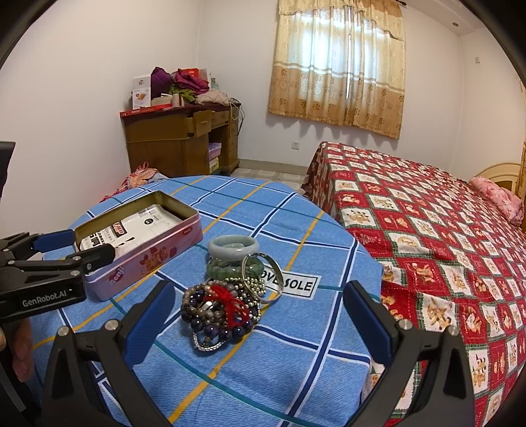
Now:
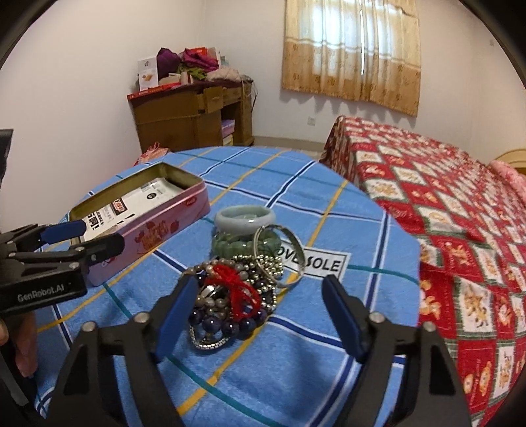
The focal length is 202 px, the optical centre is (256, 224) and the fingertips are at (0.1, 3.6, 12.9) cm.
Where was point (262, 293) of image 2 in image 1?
[249, 307]
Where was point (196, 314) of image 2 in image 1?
[198, 323]
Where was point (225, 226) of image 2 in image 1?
[217, 253]
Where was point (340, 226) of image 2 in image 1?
[314, 253]
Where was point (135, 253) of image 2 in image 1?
[139, 273]
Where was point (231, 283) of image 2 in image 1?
[226, 299]
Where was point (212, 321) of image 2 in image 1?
[211, 328]
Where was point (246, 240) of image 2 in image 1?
[235, 265]
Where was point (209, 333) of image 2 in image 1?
[208, 338]
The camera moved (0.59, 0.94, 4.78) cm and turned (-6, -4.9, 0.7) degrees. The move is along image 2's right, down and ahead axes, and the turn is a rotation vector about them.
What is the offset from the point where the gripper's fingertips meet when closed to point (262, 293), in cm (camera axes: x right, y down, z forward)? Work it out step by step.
Match in image 1: (249, 307)
Lens distortion: too large to triangulate
Depth ≈ 16.0 cm
Right of the camera ≈ 0.4 cm
Down from the camera ≈ 5.7 cm
Offset = (right, down, depth) - fingertips = (0.4, 5.7, 16.0) - (0.1, 3.6, 12.9) = (0.3, 2.1, 3.1) cm
Between the fingers? no
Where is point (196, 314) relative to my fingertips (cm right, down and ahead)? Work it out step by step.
Match in image 1: (198, 323)
Lens distortion: noticeable, but triangulation still works here
Corrected for the turn = (198, 323) rotated by (6, 4.9, -0.7) degrees = (219, 297)
Shift in x = 219 - 196 = 23 px
Pixels from centre = 219 - 256 = -37 px
Depth = (focal length × move right - pixels from centre × move ahead) / shift = (202 × 0.59 - (-37) × 4.78) / 23 = (119.18 - (-176.86)) / 23 = 296.04 / 23 = 12.9 cm
Right of the camera ≈ -4.3 cm
Down from the camera ≈ 6.5 cm
Offset = (right, down, depth) - fingertips = (-4.3, 6.5, 12.9) - (0.1, 3.6, 12.9) = (-4.4, 2.9, 0.0) cm
Between the fingers? no
